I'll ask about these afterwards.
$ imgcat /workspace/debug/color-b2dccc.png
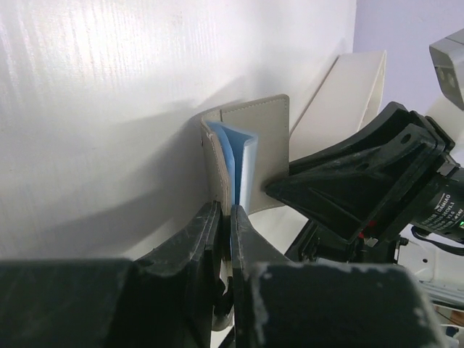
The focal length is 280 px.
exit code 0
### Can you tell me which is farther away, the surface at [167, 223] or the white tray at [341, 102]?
The white tray at [341, 102]

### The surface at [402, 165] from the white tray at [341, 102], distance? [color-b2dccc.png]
~22.3 centimeters

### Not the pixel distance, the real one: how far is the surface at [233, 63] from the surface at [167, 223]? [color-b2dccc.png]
~13.6 centimeters

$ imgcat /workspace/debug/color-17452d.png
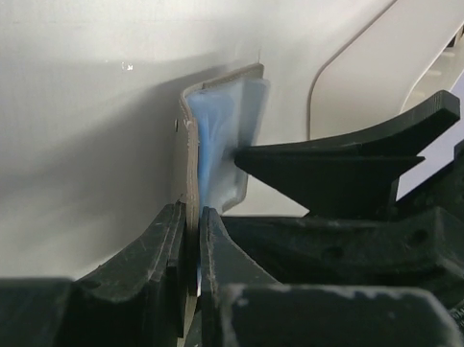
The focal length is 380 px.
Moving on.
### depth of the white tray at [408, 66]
~31.5 centimeters

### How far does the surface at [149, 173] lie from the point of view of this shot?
~21.4 centimeters

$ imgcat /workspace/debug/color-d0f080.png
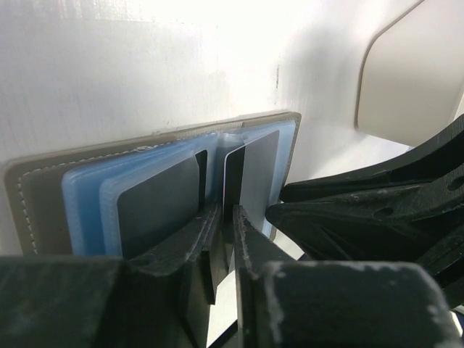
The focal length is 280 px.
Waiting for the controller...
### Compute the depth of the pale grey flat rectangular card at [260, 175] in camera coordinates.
~16.6 centimeters

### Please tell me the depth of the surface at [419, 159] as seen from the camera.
~15.0 centimeters

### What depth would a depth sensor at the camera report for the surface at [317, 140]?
~23.1 centimeters

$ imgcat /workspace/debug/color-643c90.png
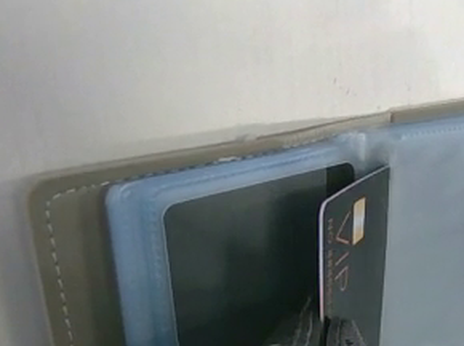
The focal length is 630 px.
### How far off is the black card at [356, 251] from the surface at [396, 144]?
~3.4 centimeters

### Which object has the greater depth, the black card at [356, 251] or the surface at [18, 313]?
The black card at [356, 251]

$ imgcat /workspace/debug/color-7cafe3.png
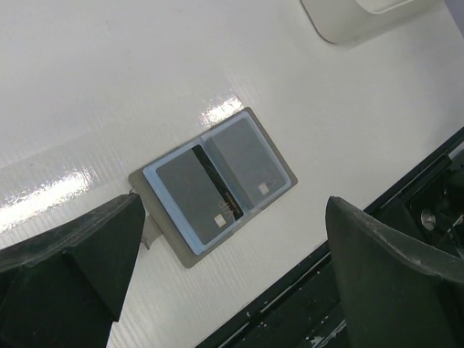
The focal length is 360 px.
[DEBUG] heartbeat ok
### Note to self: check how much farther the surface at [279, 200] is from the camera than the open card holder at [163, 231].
~6.3 centimeters

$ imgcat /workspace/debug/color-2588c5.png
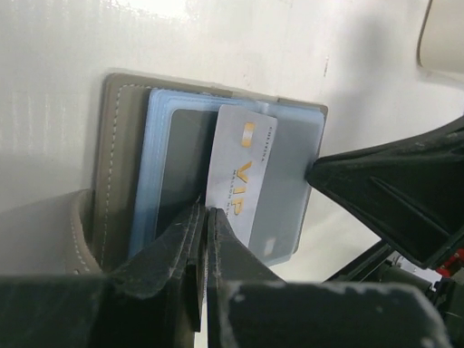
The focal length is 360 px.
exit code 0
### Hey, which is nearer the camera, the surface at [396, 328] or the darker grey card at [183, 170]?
The surface at [396, 328]

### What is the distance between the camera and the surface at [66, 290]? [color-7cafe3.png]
~9.0 centimeters

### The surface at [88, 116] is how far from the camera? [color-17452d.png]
~16.7 centimeters

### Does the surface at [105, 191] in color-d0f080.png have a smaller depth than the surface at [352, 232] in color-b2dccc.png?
Yes

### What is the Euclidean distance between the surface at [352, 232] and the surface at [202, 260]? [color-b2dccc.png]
~18.0 centimeters

